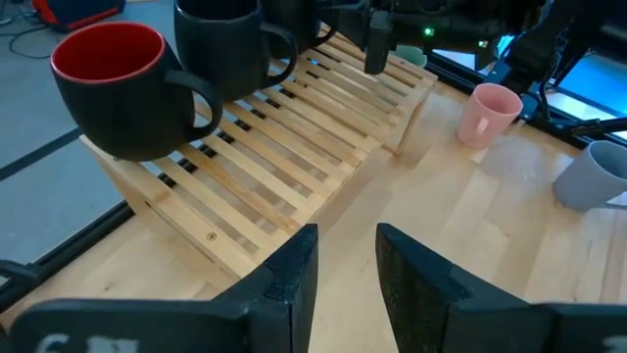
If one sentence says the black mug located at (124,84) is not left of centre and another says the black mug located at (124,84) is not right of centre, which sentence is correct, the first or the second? the second
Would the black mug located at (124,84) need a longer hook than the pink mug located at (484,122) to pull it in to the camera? no
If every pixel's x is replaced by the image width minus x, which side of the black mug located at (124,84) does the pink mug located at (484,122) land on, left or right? left
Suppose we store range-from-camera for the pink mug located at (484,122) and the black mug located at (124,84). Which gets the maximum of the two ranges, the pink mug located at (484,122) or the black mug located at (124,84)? the pink mug
